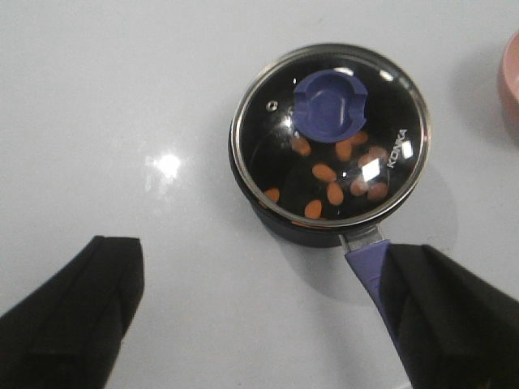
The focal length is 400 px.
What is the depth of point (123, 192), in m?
0.447
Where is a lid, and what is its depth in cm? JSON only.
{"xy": [330, 129], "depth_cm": 30.5}
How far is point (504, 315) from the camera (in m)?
0.072
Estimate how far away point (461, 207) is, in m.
0.407
